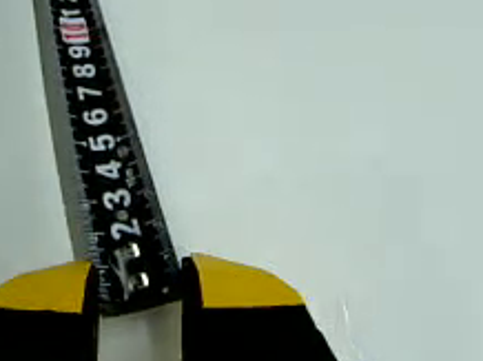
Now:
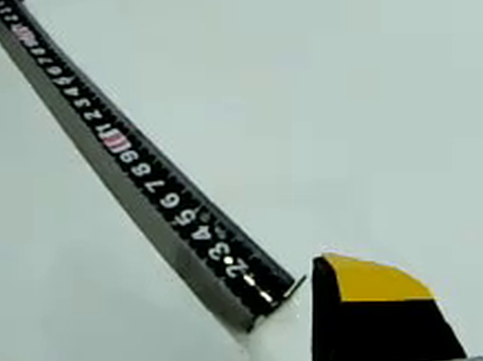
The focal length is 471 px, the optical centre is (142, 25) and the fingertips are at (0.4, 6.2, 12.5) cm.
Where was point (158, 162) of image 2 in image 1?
[106, 69]
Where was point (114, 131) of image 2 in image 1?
[79, 20]
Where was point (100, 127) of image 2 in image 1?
[67, 11]
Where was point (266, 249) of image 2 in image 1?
[168, 221]
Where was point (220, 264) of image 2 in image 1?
[109, 216]
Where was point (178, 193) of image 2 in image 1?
[108, 112]
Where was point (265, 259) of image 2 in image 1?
[162, 231]
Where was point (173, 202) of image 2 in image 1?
[98, 120]
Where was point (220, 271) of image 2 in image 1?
[103, 225]
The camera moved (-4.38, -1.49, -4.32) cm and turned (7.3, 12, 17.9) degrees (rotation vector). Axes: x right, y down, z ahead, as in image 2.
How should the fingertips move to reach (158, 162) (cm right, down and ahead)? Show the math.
Same point in image 1: (106, 69)
Lens distortion: small
Corrected for the turn = (106, 69) rotated by (-7.3, -12, -17.9) degrees = (29, 158)
Parallax in x = 29 − 158 = -129 px
Pixels from centre = 29 − 142 = -113 px
Depth = (focal length × move right − pixels from centre × move ahead) ÷ parallax = (471 × (-4.38) − (-113) × (-4.32)) ÷ (-129) = (-2062.98 − 488.16) ÷ (-129) = -2551.14 ÷ (-129) = 19.8 cm
Right of the camera ≈ 0.7 cm
Down from the camera ≈ 6.0 cm
Offset = (right, down, depth) − fingertips = (0.7, 6.0, 19.8) − (0.4, 6.2, 12.5) = (0.3, -0.2, 7.3) cm
Would closing now pinch that exact spot? no
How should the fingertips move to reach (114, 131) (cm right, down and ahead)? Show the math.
Same point in image 1: (79, 20)
Lens distortion: small
Corrected for the turn = (79, 20) rotated by (-7.3, -12, -17.9) degrees = (-14, 118)
Parallax in x = -14 − 114 = -128 px
Pixels from centre = -14 − 142 = -156 px
Depth = (focal length × move right − pixels from centre × move ahead) ÷ parallax = (471 × (-4.38) − (-156) × (-4.32)) ÷ (-128) = (-2062.98 − 673.92) ÷ (-128) = -2736.9 ÷ (-128) = 21.4 cm
Right of the camera = (x − centre x) × depth ÷ focal length = (114 − 142) × 21.4 ÷ 471 = -1.3 cm
Down from the camera = (y − centre y) × depth ÷ focal length = (131 − 25) × 21.4 ÷ 471 = 4.8 cm
Offset = (right, down, depth) − fingertips = (-1.3, 4.8, 21.4) − (0.4, 6.2, 12.5) = (-1.7, -1.4, 8.9) cm
Would closing now pinch that exact spot? no
